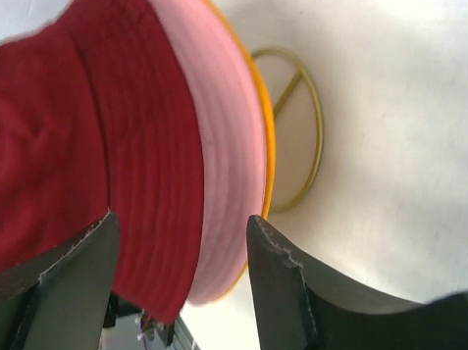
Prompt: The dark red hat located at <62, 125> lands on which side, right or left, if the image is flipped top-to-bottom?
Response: Left

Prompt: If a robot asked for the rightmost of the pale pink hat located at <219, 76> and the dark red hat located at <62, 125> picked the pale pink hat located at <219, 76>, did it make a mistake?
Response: No

